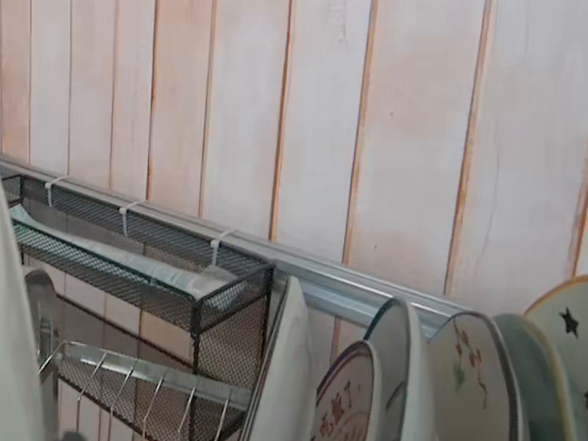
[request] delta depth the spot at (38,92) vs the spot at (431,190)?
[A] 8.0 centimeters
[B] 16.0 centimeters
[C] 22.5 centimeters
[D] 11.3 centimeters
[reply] B
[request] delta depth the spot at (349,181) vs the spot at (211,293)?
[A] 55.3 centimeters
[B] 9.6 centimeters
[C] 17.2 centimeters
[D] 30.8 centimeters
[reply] B
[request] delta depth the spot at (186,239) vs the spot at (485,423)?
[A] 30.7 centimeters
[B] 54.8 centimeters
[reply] A
